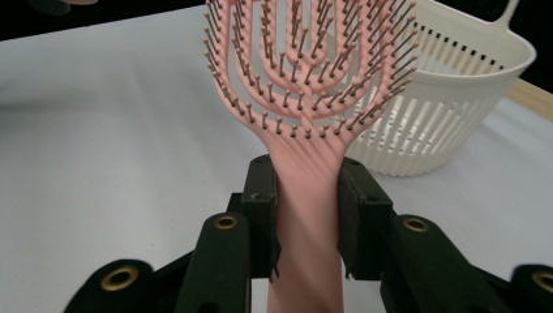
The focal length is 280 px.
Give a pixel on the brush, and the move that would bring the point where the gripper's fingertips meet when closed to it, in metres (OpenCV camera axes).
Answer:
[307, 72], offset (0.000, -0.030, -0.032)

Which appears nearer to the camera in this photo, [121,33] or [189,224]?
[189,224]

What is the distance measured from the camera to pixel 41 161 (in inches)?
9.71

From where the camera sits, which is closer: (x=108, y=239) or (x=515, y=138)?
(x=108, y=239)

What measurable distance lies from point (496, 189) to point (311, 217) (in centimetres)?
21.9

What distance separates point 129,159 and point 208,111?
8.8 centimetres

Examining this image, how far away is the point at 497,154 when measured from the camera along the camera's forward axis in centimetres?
25.3

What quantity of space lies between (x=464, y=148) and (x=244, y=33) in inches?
10.07

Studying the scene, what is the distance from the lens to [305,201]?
0.09 m

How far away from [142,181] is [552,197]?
328 millimetres

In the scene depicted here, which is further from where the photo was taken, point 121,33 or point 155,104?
point 121,33

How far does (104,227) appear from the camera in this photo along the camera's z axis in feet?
0.67

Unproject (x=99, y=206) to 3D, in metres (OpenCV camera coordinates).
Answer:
(-0.135, 0.039, 0.216)

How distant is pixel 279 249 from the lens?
3.26 inches

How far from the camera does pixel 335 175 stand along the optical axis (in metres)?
0.09

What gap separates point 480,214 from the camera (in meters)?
0.21

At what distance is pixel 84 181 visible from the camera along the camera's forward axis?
0.759 feet

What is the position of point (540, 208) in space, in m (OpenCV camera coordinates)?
(0.203, 0.040, 0.216)

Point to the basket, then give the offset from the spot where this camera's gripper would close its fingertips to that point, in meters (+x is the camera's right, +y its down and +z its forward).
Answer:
[457,84], offset (0.095, -0.048, 0.050)
